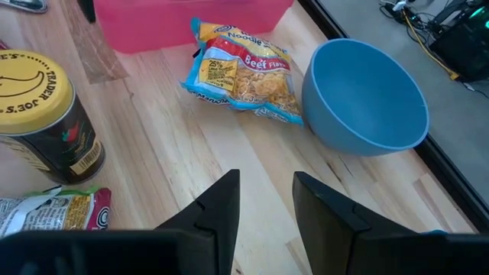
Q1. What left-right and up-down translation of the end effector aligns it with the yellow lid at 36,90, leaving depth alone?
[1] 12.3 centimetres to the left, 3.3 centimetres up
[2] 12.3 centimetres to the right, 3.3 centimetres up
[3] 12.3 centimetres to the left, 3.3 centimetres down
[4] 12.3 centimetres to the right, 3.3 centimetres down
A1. [1] 12.3 centimetres to the left, 3.3 centimetres up

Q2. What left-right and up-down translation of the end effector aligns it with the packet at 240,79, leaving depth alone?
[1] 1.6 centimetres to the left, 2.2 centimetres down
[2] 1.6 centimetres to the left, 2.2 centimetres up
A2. [2] 1.6 centimetres to the left, 2.2 centimetres up

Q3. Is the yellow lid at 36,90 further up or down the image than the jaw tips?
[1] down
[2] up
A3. [2] up

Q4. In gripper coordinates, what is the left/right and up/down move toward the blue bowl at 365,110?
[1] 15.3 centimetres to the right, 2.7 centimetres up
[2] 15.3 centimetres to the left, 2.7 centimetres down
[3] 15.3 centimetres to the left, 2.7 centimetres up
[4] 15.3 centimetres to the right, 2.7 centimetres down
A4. [4] 15.3 centimetres to the right, 2.7 centimetres down

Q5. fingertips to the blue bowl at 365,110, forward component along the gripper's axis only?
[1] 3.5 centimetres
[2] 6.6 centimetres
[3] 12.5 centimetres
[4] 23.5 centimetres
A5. [4] 23.5 centimetres

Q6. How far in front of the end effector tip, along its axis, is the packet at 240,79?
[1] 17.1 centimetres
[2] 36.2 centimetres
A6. [1] 17.1 centimetres

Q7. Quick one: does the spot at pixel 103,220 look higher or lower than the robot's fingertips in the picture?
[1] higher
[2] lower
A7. [2] lower

